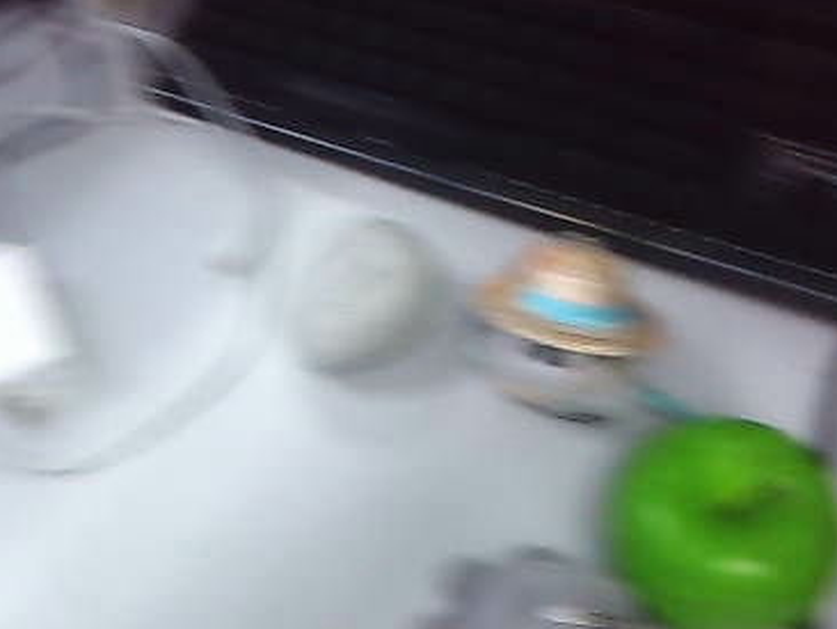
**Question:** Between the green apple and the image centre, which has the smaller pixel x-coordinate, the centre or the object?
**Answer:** The centre

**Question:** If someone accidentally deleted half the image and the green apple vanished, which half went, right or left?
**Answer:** Right

